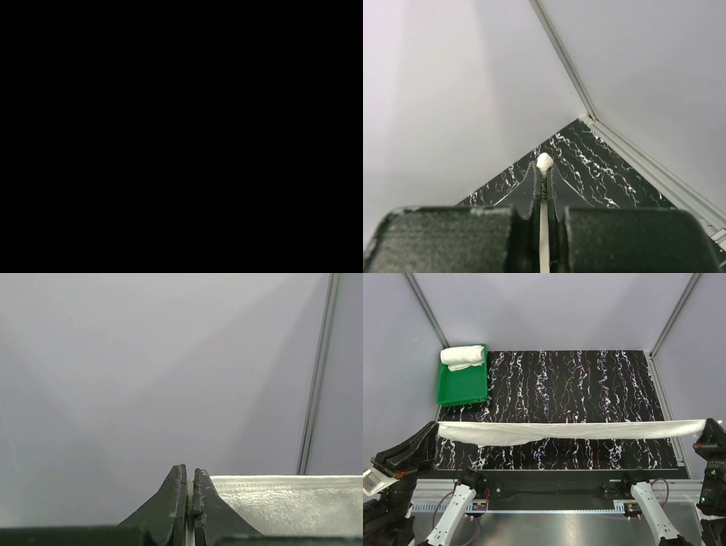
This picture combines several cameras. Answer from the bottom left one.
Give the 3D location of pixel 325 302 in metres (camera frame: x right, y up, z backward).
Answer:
(0.495, 0.365, -1.118)

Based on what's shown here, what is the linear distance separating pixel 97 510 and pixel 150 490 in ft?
0.54

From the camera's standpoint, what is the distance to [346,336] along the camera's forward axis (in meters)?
1.07

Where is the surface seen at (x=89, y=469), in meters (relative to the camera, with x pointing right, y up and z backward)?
(-0.252, -0.164, -0.892)

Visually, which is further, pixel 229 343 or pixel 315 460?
pixel 315 460

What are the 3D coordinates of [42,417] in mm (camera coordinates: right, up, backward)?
(-340, -21, -811)

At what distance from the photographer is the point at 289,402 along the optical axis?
3.766 feet

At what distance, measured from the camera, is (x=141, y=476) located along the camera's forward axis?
965mm

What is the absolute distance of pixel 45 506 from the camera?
864mm

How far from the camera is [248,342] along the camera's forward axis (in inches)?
39.98

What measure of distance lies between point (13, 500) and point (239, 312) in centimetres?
80.5

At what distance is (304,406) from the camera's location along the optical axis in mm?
1186

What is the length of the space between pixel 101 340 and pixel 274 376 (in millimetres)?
577

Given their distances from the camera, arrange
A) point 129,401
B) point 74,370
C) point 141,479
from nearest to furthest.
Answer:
point 74,370 < point 129,401 < point 141,479

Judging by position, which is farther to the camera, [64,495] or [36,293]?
[64,495]

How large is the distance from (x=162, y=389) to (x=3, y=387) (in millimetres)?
388

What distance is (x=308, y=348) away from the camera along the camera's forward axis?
1.13 meters

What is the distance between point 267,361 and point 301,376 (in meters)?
0.17

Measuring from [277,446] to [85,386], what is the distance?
706mm

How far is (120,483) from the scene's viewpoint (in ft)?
3.09

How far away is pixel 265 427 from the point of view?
1126mm

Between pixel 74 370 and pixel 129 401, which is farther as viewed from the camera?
pixel 129 401

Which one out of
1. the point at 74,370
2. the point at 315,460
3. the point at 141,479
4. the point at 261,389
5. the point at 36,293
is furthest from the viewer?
the point at 315,460
